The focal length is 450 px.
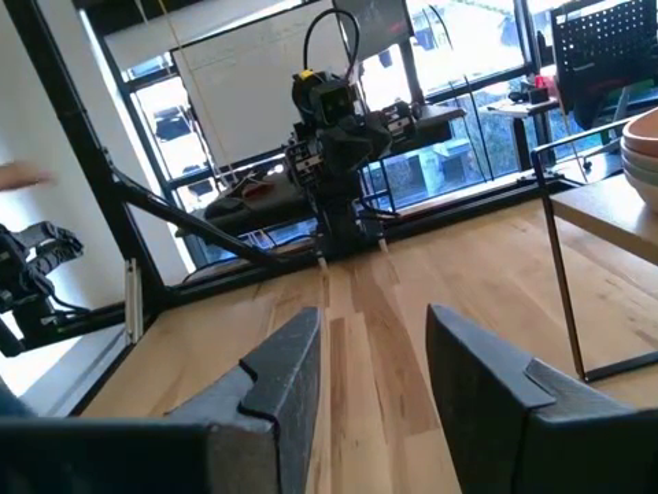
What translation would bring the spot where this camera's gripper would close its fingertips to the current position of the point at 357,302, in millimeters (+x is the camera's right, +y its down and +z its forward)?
(26, 55, 484)

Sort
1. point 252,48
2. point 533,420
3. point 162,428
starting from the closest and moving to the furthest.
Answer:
point 162,428 < point 533,420 < point 252,48

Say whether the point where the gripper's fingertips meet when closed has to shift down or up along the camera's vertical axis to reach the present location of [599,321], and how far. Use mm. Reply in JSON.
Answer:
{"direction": "down", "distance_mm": 49}

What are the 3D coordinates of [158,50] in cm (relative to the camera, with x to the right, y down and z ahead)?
(-130.1, -149.8, 337.3)

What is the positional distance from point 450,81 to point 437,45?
28.6 cm

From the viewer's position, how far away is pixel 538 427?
0.057m

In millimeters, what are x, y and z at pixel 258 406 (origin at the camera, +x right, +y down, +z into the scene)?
(-9, 21, 59)

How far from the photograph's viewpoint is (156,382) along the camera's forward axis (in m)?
0.557

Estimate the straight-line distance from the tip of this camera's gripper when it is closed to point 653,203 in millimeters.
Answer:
191

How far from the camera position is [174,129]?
3.486 metres

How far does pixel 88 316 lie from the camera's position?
0.845 meters

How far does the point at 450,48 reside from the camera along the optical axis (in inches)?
135.41

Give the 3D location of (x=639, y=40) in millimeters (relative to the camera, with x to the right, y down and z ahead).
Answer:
(1505, -1001, 2129)

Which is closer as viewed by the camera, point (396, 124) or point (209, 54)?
point (396, 124)

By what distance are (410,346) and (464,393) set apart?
1.280 feet

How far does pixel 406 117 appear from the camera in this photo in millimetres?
608

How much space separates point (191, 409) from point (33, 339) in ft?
3.088

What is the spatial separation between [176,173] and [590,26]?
114.74 inches

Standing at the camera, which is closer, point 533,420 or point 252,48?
point 533,420

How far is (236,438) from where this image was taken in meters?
0.040

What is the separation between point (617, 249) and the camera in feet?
1.658

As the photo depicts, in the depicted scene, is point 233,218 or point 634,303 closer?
point 634,303

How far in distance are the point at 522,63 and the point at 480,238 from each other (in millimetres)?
3353

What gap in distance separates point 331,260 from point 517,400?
0.716 m

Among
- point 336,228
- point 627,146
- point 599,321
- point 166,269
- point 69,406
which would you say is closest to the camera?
point 627,146

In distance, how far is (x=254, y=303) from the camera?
704 mm

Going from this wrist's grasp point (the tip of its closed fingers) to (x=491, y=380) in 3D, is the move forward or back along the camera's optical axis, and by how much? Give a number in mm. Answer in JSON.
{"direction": "back", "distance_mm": 40}
